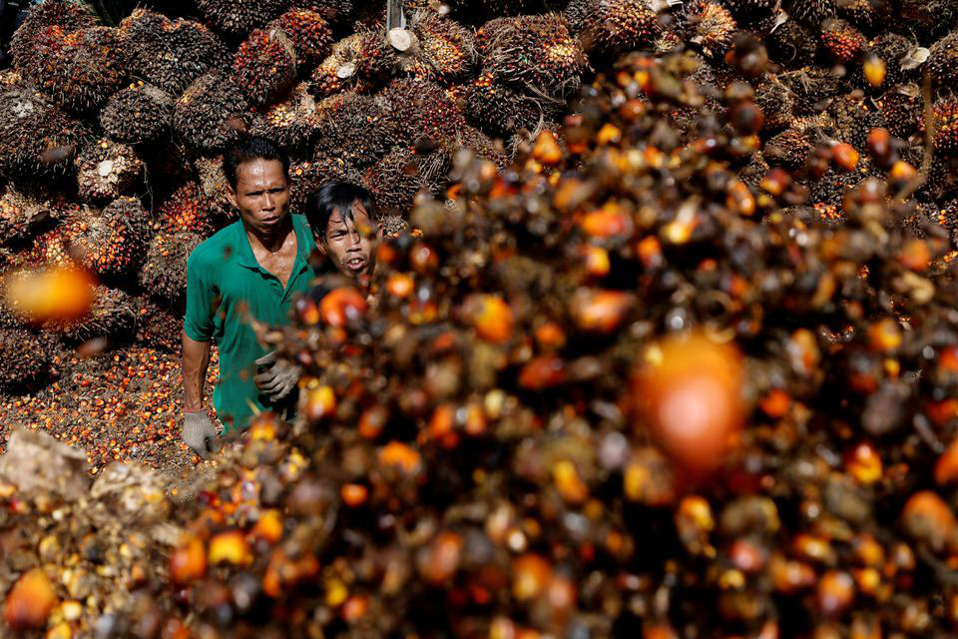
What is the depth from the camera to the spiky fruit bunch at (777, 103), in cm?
399.6
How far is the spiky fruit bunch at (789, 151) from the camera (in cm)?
397.7
